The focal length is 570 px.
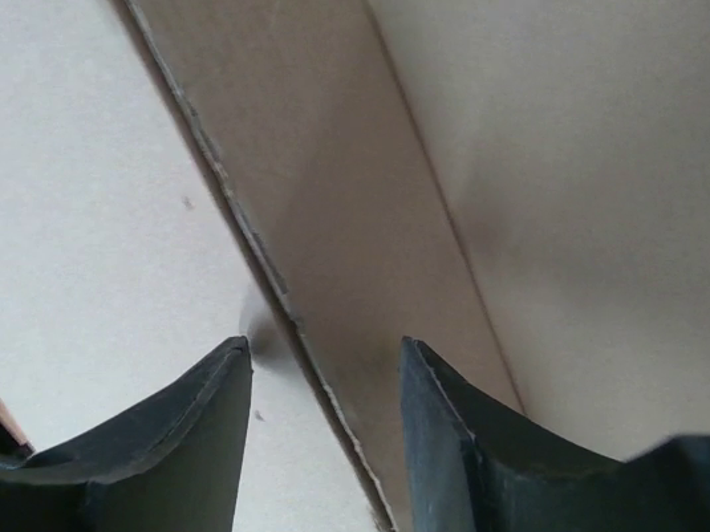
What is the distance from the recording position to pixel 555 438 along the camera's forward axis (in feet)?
0.27

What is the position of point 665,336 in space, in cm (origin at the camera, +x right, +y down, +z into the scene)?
(8.1, 1.9, 15.2)

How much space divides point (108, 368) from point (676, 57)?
17.7cm

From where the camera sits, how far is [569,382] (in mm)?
174

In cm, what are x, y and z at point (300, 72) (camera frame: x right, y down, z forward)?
(-1.3, -4.5, 13.3)

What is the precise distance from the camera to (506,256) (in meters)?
0.17

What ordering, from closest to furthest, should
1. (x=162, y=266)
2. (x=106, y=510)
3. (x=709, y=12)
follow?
(x=106, y=510) → (x=709, y=12) → (x=162, y=266)

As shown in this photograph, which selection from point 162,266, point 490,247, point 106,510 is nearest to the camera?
point 106,510

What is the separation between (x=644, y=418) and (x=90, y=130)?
16.7 centimetres

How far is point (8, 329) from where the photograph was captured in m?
0.21

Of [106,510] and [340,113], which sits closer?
[106,510]

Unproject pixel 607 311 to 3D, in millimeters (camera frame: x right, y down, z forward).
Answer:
(68, 12, 157)

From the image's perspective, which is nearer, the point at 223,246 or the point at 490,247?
the point at 223,246

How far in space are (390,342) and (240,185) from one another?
0.06 m

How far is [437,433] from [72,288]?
126 mm

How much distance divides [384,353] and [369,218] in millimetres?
35

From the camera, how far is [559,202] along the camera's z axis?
15.1 centimetres

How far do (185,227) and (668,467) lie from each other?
0.11m

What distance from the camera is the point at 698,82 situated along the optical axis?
0.408 ft

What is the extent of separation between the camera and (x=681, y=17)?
0.397ft

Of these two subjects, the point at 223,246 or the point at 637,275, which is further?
the point at 637,275

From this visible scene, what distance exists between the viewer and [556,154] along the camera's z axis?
14.6 centimetres

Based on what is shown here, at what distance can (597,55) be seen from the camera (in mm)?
131
